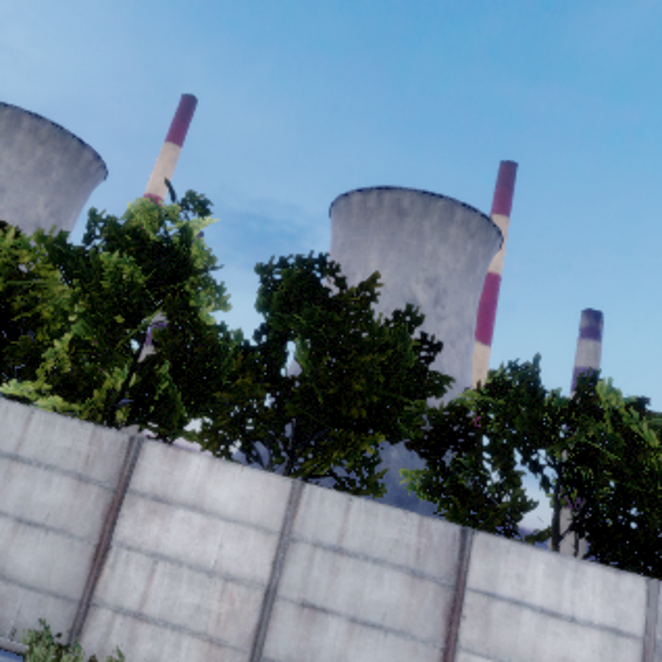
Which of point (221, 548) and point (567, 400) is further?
point (567, 400)

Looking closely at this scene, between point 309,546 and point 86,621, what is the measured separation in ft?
13.0

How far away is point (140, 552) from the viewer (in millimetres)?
11915

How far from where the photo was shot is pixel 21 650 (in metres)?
11.1

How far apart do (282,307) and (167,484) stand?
6.53 meters

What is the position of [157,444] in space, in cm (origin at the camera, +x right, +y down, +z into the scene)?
(-325, 204, 1236)

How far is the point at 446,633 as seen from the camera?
38.6ft

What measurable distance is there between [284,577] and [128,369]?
843 cm

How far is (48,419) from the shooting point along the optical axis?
483 inches

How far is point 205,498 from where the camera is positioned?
12155mm

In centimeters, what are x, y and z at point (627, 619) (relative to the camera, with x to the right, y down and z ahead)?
(475, 460, 1186)

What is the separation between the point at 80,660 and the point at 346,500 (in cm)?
492

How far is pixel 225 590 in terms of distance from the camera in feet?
38.7

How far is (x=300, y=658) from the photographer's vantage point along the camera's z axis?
38.1 feet

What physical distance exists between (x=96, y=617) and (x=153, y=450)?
111 inches

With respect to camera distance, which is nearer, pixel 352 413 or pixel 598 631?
pixel 598 631

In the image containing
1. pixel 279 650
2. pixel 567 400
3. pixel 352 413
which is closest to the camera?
pixel 279 650

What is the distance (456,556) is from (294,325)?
6576 mm

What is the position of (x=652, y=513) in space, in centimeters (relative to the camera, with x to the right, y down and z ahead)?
(740, 413, 1675)

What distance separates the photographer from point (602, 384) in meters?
17.8

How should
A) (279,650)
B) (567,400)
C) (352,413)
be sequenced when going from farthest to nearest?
(567,400) > (352,413) > (279,650)

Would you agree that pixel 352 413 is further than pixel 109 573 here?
Yes

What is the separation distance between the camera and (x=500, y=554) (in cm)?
1204
